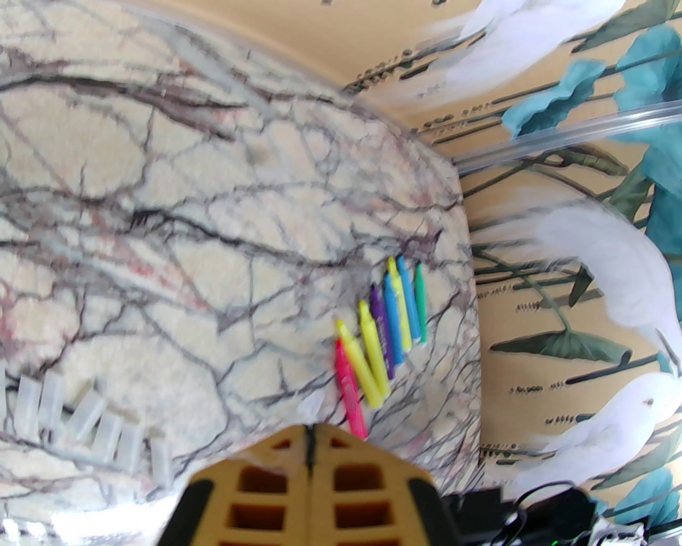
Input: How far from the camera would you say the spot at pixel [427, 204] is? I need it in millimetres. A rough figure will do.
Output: The spot at pixel [427, 204] is at a depth of 573 mm.
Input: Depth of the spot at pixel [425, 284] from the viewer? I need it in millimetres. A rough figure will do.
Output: The spot at pixel [425, 284] is at a depth of 521 mm.
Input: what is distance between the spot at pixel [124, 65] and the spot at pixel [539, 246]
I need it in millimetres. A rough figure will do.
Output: Measured point to point, the spot at pixel [124, 65] and the spot at pixel [539, 246] are 789 mm apart.
